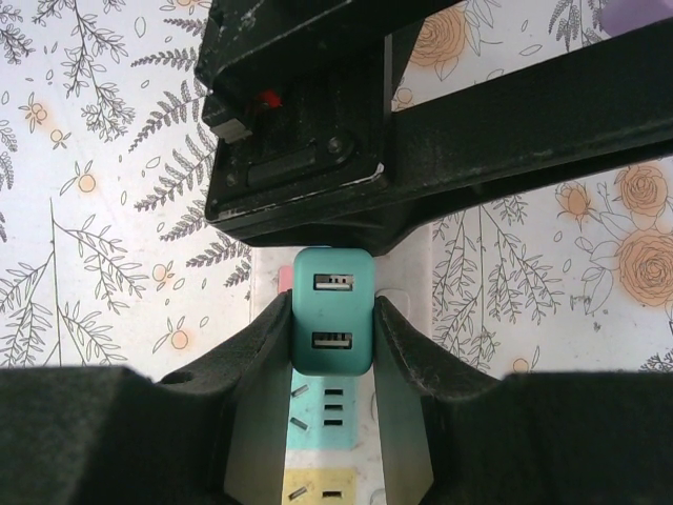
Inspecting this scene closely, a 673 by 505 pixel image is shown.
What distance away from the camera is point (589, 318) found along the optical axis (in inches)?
8.34

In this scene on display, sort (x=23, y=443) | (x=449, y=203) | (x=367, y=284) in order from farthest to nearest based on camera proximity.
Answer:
(x=367, y=284) → (x=449, y=203) → (x=23, y=443)

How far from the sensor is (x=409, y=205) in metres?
0.122

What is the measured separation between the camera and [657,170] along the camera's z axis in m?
0.219

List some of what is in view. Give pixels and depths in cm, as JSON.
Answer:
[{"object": "teal USB charger plug", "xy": [333, 327], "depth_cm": 12.7}, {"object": "strip", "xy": [328, 487], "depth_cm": 17.0}]

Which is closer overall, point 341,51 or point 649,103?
point 649,103

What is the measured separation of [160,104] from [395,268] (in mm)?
142

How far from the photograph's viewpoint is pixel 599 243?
214mm

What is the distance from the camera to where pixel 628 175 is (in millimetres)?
218

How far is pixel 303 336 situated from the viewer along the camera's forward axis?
0.417ft

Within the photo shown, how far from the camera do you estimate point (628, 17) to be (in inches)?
8.36

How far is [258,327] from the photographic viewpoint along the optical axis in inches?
4.26

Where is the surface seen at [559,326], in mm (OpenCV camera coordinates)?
(114, 39, 211)

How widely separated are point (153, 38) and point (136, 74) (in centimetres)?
2.0

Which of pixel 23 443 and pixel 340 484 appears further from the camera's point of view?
pixel 340 484

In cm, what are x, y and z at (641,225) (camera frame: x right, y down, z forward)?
(16.0, -1.3, 21.6)

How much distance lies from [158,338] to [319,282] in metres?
0.112

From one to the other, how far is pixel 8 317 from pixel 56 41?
0.451ft
